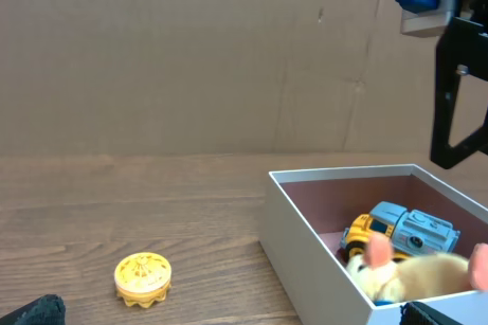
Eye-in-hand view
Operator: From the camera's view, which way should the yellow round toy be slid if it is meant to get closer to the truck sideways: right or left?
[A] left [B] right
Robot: [B] right
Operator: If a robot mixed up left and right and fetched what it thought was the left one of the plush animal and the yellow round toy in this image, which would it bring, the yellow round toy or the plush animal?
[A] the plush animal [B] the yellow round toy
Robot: [A] the plush animal
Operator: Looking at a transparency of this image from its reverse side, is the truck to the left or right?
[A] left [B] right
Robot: [A] left
